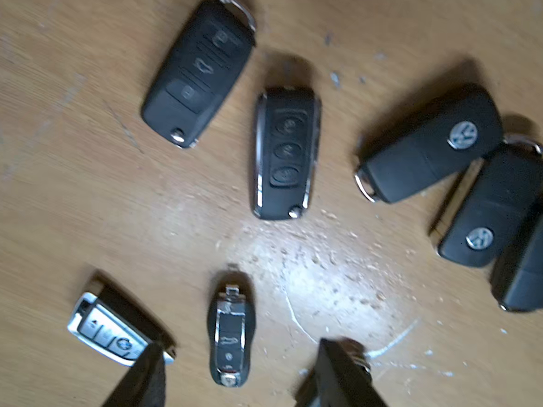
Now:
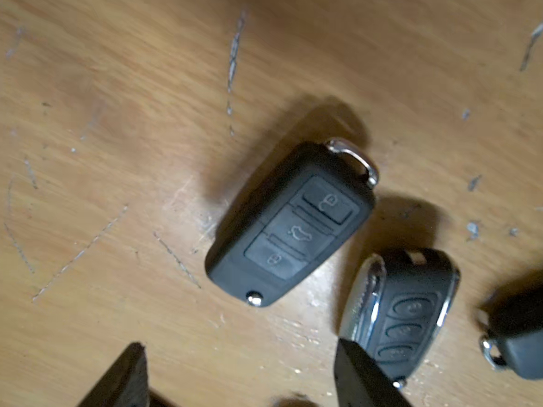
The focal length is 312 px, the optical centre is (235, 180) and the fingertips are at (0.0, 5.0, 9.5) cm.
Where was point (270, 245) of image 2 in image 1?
[185, 79]
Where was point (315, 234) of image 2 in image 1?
[215, 67]
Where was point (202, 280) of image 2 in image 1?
[142, 143]
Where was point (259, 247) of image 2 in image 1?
[177, 81]
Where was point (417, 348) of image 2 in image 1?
[301, 171]
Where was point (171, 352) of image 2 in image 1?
[121, 226]
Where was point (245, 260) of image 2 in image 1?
[168, 95]
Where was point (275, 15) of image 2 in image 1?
out of view
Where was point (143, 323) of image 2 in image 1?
[97, 195]
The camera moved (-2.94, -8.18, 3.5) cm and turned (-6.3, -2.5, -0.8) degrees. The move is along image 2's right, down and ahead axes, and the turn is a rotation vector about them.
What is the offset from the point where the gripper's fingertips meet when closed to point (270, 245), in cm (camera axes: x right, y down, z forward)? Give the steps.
Same point in image 1: (185, 79)
Lens distortion: small
With the camera's turn undone = (185, 79) rotated by (6.3, 2.5, 0.8) degrees = (199, 40)
Shift in y = 40 - 245 = -205 px
Pixels from centre = 40 - 180 = -140 px
Depth = (focal length * move down - pixels from centre * move ahead) / shift = (312 * (-8.18) - (-140) * 3.5) / (-205) = (-2552.16 - (-490)) / (-205) = -2062.16 / (-205) = 10.1 cm
Right of the camera = (x - centre x) * depth / focal length = (270 - 235) * 10.1 / 312 = 1.1 cm
Down from the camera = (y - centre y) * depth / focal length = (245 - 180) * 10.1 / 312 = 2.1 cm
Offset = (right, down, depth) - fingertips = (1.1, 2.1, 10.1) - (0.0, 5.0, 9.5) = (1.1, -2.9, 0.6) cm
If I closed now, would that point be between the fingertips? no
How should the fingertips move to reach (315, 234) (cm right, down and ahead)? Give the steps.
Same point in image 1: (215, 67)
Lens distortion: small
With the camera's turn undone = (215, 67) rotated by (6.3, 2.5, 0.8) degrees = (230, 26)
Shift in y = 26 - 234 = -208 px
Pixels from centre = 26 - 180 = -154 px
Depth = (focal length * move down - pixels from centre * move ahead) / shift = (312 * (-8.18) - (-154) * 3.5) / (-208) = (-2552.16 - (-539)) / (-208) = -2013.16 / (-208) = 9.7 cm
Right of the camera = (x - centre x) * depth / focal length = (315 - 235) * 9.7 / 312 = 2.5 cm
Down from the camera = (y - centre y) * depth / focal length = (234 - 180) * 9.7 / 312 = 1.7 cm
Offset = (right, down, depth) - fingertips = (2.5, 1.7, 9.7) - (0.0, 5.0, 9.5) = (2.5, -3.3, 0.2) cm
If I closed now, would that point be between the fingertips? no
